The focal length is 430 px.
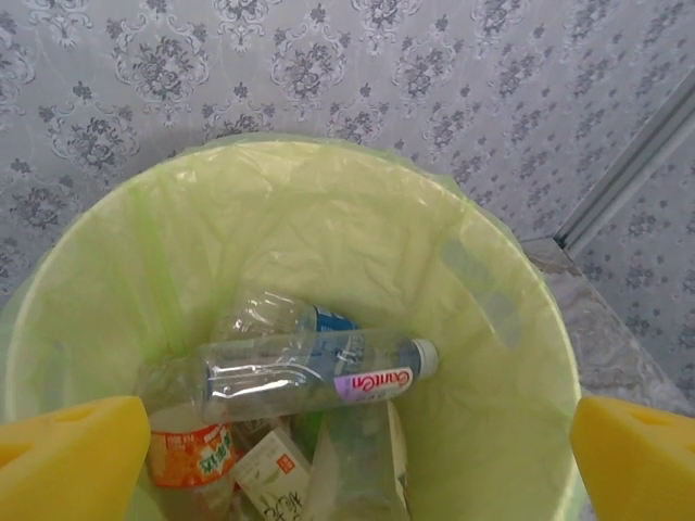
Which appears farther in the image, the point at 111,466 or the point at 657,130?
the point at 657,130

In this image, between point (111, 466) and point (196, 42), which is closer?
point (111, 466)

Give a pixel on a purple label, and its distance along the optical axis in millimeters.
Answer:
[376,383], 311 millimeters

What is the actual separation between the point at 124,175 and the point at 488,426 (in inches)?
14.06

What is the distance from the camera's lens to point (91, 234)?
0.21 metres

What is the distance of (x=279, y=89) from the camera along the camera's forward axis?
367 millimetres

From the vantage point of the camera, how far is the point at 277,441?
340 mm

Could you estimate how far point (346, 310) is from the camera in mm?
394

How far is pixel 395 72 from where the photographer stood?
1.295 ft

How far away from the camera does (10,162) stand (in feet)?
1.08

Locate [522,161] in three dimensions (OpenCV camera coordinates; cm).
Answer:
(23.2, -13.6, 57.8)

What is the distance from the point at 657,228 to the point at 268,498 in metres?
0.68

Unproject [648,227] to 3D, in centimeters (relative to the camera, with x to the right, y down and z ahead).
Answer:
(47.2, -5.4, 67.2)

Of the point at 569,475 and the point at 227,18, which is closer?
the point at 569,475

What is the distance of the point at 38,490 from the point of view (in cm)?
6.4

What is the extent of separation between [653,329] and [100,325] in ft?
2.56

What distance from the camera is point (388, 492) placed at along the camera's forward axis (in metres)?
0.24

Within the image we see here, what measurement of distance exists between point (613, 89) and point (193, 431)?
59.7 centimetres

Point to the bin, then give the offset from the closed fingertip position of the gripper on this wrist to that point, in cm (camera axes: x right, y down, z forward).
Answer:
[478,271], offset (8.1, -2.8, 18.7)
